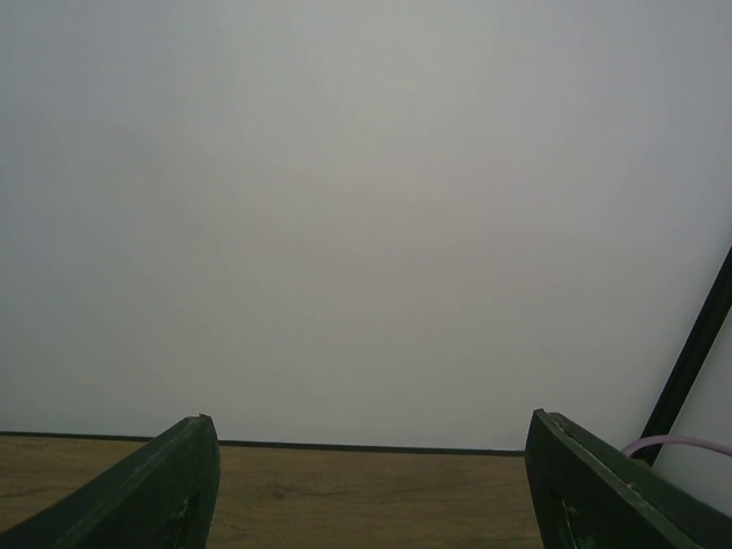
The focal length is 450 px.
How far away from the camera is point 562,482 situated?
78 mm

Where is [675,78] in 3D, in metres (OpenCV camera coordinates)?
(0.456, -0.300, 0.663)

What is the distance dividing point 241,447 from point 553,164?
61.8cm

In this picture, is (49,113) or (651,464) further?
(651,464)

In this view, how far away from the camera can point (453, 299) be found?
0.700 m

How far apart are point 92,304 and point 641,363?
3.050 feet

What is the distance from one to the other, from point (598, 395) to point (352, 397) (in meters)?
0.486

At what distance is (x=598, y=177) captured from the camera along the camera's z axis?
0.691 meters

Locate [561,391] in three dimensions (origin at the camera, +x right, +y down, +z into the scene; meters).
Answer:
(0.352, 0.209, 0.824)

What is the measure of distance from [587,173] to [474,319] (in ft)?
0.934

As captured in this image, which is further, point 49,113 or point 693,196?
point 693,196

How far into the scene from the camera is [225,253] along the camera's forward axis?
0.589m

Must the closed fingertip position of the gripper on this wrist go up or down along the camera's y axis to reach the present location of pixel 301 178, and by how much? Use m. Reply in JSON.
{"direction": "up", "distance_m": 0.164}

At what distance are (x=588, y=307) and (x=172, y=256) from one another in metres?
0.669

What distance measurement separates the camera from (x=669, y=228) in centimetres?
75.9

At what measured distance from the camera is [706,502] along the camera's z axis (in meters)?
0.812

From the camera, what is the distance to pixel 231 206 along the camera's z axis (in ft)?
1.874

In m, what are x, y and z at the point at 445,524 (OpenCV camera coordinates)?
(0.101, 0.330, 0.597)

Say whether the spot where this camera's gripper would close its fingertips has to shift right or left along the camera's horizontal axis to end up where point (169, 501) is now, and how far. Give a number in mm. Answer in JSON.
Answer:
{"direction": "left", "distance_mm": 34}

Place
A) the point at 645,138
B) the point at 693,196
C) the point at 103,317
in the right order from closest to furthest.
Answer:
the point at 103,317, the point at 645,138, the point at 693,196

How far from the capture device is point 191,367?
2.060 feet

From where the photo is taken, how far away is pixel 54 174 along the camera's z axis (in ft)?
1.674

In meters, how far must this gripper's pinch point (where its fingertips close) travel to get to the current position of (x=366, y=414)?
0.661

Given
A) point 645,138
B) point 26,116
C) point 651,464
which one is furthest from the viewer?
point 651,464

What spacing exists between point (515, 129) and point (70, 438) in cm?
73.2

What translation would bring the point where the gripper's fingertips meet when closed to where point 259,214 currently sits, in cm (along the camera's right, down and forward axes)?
(-14.6, -11.8, 48.8)
